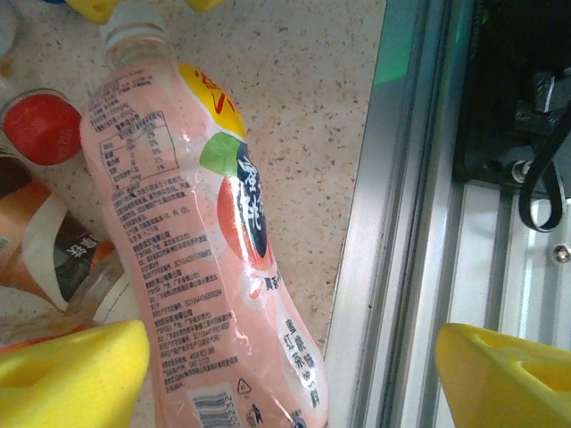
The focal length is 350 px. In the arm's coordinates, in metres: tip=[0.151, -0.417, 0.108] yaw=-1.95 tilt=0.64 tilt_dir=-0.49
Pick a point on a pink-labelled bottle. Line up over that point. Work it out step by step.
Pink-labelled bottle: at (236, 361)
Where the gripper would land: (282, 320)
Gap right in the image ≈ -0.016 m
Gap up in the image ≈ -0.013 m
Image right, in the arm's axes = (cos(yaw), sin(yaw)) = (cos(-1.95), sin(-1.95)) = (-0.370, -0.929)
Image up, in the arm's axes = (-sin(yaw), cos(yaw)) = (0.929, -0.370)
Move = gap right × image right + gap up × image up = -0.016 × (-0.370, -0.929) + (-0.013) × (0.929, -0.370) = (-0.006, 0.020) m
New position = tip + move = (0.151, -0.417) + (-0.006, 0.020) = (0.145, -0.397) m
Length of the move = √((-0.006)² + 0.020²) = 0.021 m
Lined up to begin with (within 0.02 m)? 0.021 ≥ 0.02, so no
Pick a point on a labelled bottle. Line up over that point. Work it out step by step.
Labelled bottle: at (54, 260)
Where the gripper would land: (282, 320)
Gap right in the image ≈ -0.095 m
Gap up in the image ≈ 0.022 m
Image right, in the arm's axes = (cos(yaw), sin(yaw)) = (cos(-1.95), sin(-1.95)) = (-0.370, -0.929)
Image up, in the arm's axes = (-sin(yaw), cos(yaw)) = (0.929, -0.370)
Move = gap right × image right + gap up × image up = -0.095 × (-0.370, -0.929) + 0.022 × (0.929, -0.370) = (0.056, 0.080) m
New position = tip + move = (0.151, -0.417) + (0.056, 0.080) = (0.207, -0.337) m
Length of the move = √(0.056² + 0.080²) = 0.098 m
Lined up to begin with (within 0.02 m)? 0.098 ≥ 0.02, so no
